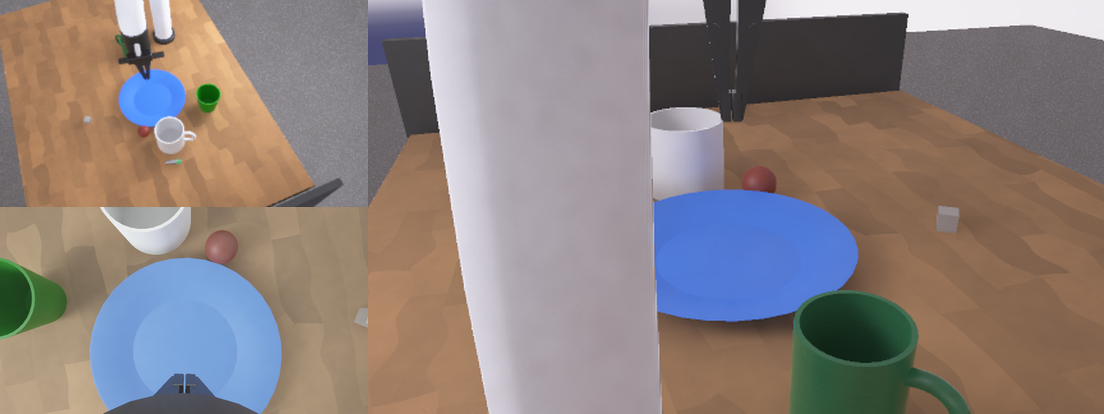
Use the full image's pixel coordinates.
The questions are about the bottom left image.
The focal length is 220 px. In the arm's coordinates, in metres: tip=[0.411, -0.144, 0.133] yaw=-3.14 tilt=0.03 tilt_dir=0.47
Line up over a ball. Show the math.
Ball: pixel (221, 247)
Where the gripper would land: (187, 350)
Error right in the image ≈ 0.036 m
Error up in the image ≈ 0.124 m
Image right, in the arm's axes = (cos(yaw), sin(yaw)) = (cos(-3.14), sin(-3.14)) = (-1.000, -0.002)
Image up, in the arm's axes = (-sin(yaw), cos(yaw)) = (0.002, -1.000)
Move = error right × image right + error up × image up = 0.036 × (-1.000, -0.002) + 0.124 × (0.002, -1.000) = (-0.036, -0.124) m
New position = tip + move = (0.411, -0.144) + (-0.036, -0.124) = (0.375, -0.268) m
Distance to move = √((-0.036)² + (-0.124)²) = 0.129 m
Lined up to begin with (within 0.02 m)? 0.129 ≥ 0.02, so no
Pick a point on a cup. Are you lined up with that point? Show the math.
Cup: pixel (20, 298)
Where the gripper would land: (187, 350)
Error right in the image ≈ -0.218 m
Error up in the image ≈ 0.062 m
Image right, in the arm's axes = (cos(yaw), sin(yaw)) = (cos(-3.14), sin(-3.14)) = (-1.000, -0.002)
Image up, in the arm's axes = (-sin(yaw), cos(yaw)) = (0.002, -1.000)
Move = error right × image right + error up × image up = -0.218 × (-1.000, -0.002) + 0.062 × (0.002, -1.000) = (0.218, -0.062) m
New position = tip + move = (0.411, -0.144) + (0.218, -0.062) = (0.629, -0.206) m
Distance to move = √(0.218² + (-0.062)²) = 0.227 m
Lined up (within 0.02 m)? 0.227 ≥ 0.02, so no
